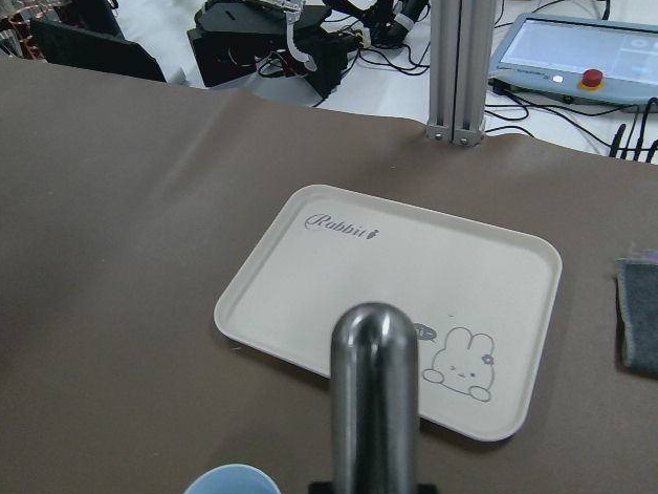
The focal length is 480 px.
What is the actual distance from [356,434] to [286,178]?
54.1 centimetres

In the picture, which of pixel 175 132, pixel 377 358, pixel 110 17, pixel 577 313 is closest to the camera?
pixel 377 358

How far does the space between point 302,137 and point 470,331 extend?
14.35 inches

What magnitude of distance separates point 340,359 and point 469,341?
0.365 m

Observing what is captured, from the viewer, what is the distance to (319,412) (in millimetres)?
426

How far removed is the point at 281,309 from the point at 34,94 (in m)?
0.690

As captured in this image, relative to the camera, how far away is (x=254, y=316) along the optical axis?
1.637 ft

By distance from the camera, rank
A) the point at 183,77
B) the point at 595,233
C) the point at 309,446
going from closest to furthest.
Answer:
the point at 309,446
the point at 595,233
the point at 183,77

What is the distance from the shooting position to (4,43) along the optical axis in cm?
105.6

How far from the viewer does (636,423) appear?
38.2 centimetres

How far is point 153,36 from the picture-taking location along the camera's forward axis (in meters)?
1.184

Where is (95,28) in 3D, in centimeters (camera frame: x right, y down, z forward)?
(-54.3, -50.8, 112.7)

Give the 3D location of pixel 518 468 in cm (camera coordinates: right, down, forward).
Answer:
(14.7, 17.1, 37.5)

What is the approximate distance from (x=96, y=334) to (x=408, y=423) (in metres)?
0.488

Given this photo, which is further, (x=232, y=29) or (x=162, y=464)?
(x=232, y=29)

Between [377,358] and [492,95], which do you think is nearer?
[377,358]

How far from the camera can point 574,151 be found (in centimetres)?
58.1

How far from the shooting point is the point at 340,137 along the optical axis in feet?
2.177

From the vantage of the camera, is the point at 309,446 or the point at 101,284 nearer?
the point at 309,446

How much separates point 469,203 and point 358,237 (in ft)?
0.436

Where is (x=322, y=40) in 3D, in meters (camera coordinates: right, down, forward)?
(-0.012, -0.360, 0.844)

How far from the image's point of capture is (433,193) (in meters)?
0.571

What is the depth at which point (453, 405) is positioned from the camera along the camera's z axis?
0.411 metres
